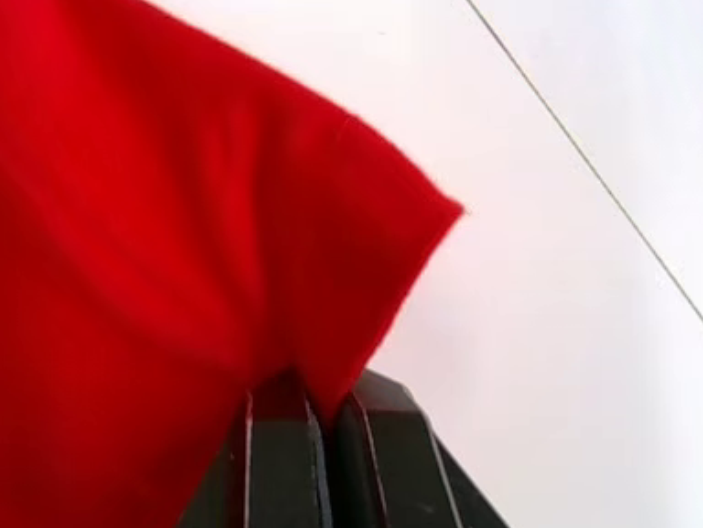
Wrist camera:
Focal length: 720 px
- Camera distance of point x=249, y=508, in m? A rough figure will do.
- I'd estimate 0.06 meters.
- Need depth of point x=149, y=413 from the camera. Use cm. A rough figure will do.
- The camera is 9 centimeters from point x=149, y=413.
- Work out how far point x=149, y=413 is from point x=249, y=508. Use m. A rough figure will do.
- Roughly 0.04 meters.
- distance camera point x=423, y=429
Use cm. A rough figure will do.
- Maybe 7 centimeters.
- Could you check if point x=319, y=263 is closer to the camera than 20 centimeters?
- Yes.
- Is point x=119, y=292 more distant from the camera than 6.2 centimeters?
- Yes.
